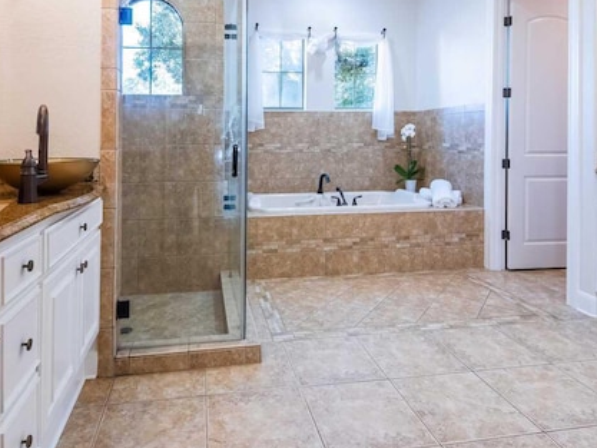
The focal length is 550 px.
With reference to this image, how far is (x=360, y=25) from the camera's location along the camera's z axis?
18.8 ft

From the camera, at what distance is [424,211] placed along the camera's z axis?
4.54 metres

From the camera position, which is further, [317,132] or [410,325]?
[317,132]

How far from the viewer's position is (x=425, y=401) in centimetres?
231

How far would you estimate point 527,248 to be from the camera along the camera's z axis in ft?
14.8

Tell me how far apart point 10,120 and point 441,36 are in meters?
4.05

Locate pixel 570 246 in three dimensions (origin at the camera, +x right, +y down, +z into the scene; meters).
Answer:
(1.78, 0.15, 3.46)

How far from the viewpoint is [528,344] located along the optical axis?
114 inches

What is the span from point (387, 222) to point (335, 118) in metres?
1.76

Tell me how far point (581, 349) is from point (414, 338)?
34.3 inches

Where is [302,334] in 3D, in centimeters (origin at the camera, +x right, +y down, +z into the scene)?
(3, 61, 315)

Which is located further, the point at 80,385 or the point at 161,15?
the point at 161,15

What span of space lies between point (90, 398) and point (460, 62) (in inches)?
159

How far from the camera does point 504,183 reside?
4.42m

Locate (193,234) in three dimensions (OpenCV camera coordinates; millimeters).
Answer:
(-693, 61, 3795)

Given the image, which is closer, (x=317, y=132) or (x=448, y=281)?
(x=448, y=281)

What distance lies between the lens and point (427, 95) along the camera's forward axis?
562cm

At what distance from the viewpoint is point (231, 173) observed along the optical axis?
3.49 meters

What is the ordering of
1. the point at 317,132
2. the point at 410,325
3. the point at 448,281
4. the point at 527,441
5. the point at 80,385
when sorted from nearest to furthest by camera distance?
1. the point at 527,441
2. the point at 80,385
3. the point at 410,325
4. the point at 448,281
5. the point at 317,132

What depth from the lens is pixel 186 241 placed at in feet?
12.5

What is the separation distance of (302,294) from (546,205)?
2.23 m

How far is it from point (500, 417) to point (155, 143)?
258 cm

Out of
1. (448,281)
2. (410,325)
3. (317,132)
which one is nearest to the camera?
(410,325)
